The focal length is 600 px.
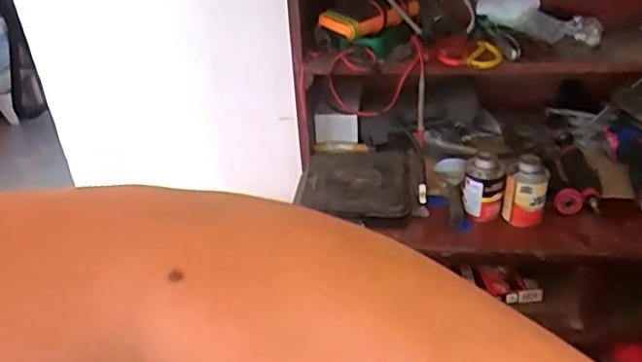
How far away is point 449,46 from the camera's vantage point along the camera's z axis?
1.09 metres

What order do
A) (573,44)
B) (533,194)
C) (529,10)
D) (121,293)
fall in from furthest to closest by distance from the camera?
(529,10) → (573,44) → (533,194) → (121,293)

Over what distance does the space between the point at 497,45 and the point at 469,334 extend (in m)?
0.98

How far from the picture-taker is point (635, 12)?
112.0 cm

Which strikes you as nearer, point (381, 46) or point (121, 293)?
point (121, 293)

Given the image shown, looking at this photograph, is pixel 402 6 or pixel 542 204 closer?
pixel 542 204

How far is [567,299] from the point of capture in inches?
43.58

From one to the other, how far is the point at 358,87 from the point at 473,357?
1133 mm

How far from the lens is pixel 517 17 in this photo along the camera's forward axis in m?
1.20

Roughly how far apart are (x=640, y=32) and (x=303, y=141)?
66.1cm

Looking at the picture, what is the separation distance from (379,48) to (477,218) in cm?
33.5

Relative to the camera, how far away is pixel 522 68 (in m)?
1.01

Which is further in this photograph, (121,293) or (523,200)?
(523,200)

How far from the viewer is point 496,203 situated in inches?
39.15

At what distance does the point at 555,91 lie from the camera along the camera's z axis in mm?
1221

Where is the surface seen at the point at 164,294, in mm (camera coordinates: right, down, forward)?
(-45, 33, 175)

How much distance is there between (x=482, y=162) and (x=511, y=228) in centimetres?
12.3

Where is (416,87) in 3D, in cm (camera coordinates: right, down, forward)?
(17.2, -16.9, 108.2)

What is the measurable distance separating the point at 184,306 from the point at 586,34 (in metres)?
1.07

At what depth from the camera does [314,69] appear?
1.08 metres

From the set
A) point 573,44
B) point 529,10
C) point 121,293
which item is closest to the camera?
point 121,293

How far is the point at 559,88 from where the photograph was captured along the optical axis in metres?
1.23

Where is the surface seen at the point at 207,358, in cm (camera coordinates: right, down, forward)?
(-3.4, 5.3, 17.8)
